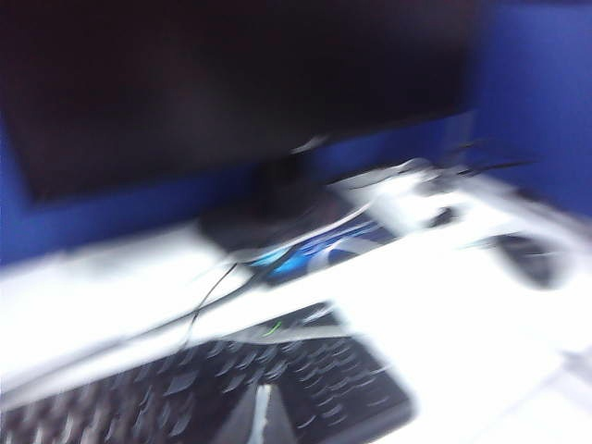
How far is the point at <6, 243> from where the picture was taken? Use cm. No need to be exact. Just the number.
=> 49
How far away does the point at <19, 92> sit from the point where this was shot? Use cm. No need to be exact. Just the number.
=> 32
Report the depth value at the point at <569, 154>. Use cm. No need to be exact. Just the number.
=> 77
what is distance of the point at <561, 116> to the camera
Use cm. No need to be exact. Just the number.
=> 77
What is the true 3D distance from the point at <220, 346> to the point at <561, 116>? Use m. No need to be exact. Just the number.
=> 0.74
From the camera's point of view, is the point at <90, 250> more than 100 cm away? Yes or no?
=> No
